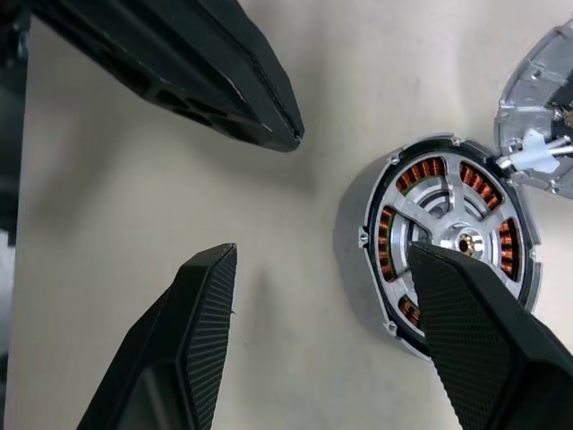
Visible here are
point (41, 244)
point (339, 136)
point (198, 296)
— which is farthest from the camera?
point (339, 136)

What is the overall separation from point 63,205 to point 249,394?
98mm

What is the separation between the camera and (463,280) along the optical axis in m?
0.07

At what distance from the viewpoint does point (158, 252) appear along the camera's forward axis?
130 mm

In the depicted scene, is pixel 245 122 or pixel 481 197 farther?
pixel 481 197

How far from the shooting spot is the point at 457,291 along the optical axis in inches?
3.00

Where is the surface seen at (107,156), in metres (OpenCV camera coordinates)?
(-0.063, -0.021, 0.128)

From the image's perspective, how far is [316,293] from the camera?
15.2cm

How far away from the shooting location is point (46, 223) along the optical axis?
0.396 feet

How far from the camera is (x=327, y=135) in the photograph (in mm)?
162

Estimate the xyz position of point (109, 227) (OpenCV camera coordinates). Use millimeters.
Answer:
(-62, 4, 126)

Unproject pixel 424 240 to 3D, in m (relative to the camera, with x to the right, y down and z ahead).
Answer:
(0.061, 0.011, 0.150)

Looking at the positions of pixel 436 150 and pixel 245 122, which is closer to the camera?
pixel 245 122

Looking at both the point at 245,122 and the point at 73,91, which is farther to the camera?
the point at 73,91

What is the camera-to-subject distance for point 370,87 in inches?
6.83

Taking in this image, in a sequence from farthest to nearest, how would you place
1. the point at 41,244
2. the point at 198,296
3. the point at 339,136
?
1. the point at 339,136
2. the point at 41,244
3. the point at 198,296

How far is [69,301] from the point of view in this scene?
119mm

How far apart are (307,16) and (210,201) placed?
10.0cm

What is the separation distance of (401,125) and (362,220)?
56 mm

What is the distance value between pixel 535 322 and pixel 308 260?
0.10 m

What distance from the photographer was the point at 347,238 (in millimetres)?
159

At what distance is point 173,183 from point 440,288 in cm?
9.8

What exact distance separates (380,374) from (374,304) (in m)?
0.03
